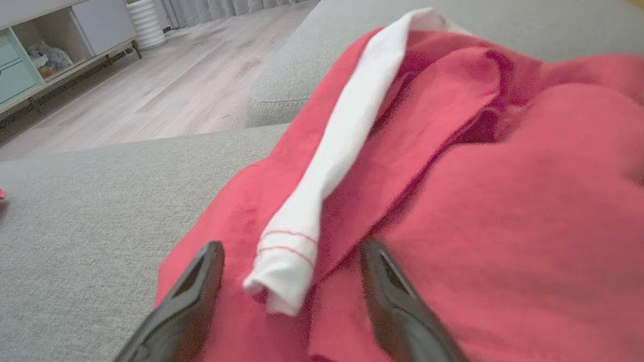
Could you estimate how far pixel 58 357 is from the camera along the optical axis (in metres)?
0.12

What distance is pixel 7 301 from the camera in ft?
0.51

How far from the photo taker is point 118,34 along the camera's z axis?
241.7 cm

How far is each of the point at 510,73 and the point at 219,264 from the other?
14.6cm

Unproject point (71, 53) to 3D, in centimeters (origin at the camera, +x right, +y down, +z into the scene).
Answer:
(-167.9, -86.6, 221.1)

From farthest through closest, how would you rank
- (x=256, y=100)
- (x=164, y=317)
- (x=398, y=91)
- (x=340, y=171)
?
(x=256, y=100) → (x=398, y=91) → (x=340, y=171) → (x=164, y=317)

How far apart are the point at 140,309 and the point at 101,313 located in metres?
0.02

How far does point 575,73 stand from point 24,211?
34.7cm

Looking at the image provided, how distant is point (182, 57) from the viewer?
2.41 m

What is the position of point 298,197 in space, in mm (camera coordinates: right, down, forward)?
(-7, 5, 102)

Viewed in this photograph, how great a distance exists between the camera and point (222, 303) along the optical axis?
90 millimetres

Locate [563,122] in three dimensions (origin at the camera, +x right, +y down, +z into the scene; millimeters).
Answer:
(68, -16, 105)

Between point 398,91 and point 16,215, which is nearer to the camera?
point 398,91

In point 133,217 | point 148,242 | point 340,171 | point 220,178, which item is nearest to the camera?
point 340,171

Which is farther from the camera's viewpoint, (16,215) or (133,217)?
(16,215)

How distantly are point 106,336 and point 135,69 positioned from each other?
270.2cm

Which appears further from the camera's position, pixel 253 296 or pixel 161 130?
pixel 161 130

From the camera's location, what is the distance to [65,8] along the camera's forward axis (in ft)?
6.74

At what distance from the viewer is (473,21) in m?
0.47

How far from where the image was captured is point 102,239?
0.612 feet

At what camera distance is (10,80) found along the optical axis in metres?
1.69

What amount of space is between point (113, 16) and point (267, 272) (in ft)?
9.71

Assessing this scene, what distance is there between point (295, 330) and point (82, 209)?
21.2cm
